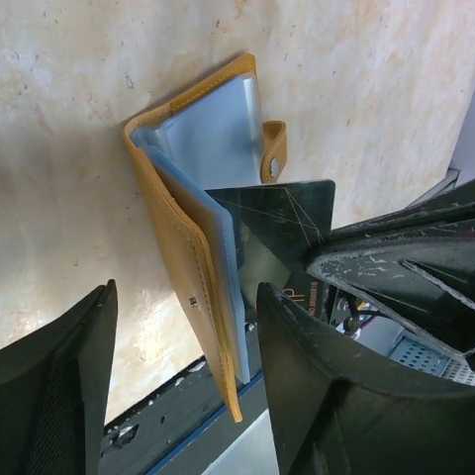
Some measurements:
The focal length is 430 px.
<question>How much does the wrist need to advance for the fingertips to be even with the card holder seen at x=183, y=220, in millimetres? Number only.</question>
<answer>11</answer>
